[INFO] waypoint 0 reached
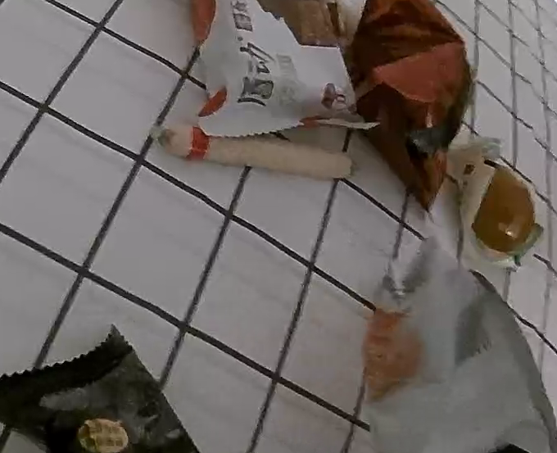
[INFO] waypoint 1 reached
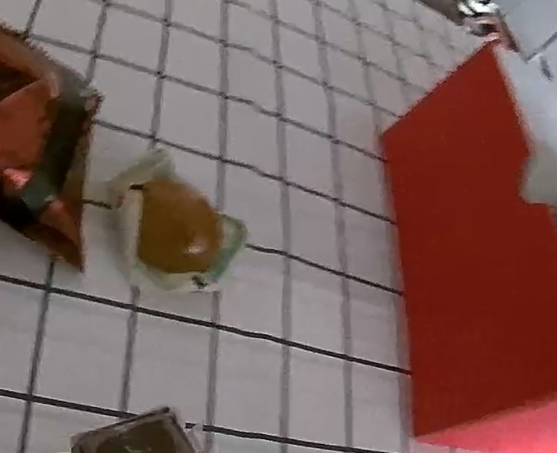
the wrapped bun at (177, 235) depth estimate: 0.257m.
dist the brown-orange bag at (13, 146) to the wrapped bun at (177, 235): 0.080m.
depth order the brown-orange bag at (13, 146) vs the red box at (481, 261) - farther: The red box.
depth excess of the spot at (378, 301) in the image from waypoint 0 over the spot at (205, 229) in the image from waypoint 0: 0.034m.
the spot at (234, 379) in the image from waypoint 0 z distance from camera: 0.199m.
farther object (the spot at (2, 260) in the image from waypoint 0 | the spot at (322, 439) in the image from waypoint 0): The spot at (322, 439) in the image from waypoint 0.
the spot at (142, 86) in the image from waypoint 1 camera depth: 0.318m.
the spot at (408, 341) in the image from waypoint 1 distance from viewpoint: 0.334m.
